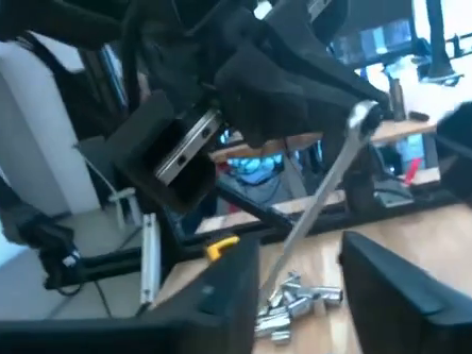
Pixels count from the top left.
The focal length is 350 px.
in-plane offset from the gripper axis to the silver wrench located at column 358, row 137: right 2.5 centimeters, up 2.1 centimeters
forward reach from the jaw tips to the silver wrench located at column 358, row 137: 6.4 centimeters
